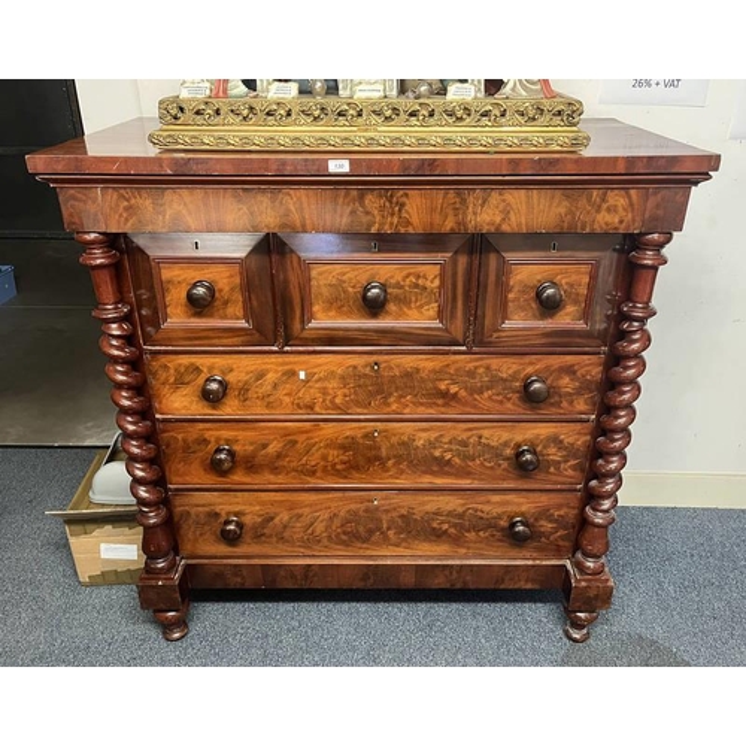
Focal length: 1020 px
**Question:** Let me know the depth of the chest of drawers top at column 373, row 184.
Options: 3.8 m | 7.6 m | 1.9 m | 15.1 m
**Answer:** 1.9 m

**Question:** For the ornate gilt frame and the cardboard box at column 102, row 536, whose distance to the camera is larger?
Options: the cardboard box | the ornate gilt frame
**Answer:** the cardboard box

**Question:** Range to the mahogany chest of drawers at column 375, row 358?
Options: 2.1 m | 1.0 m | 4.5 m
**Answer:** 2.1 m

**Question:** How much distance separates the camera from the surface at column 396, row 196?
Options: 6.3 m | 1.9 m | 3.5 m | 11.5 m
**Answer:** 1.9 m

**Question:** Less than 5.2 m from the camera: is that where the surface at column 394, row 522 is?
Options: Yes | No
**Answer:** Yes

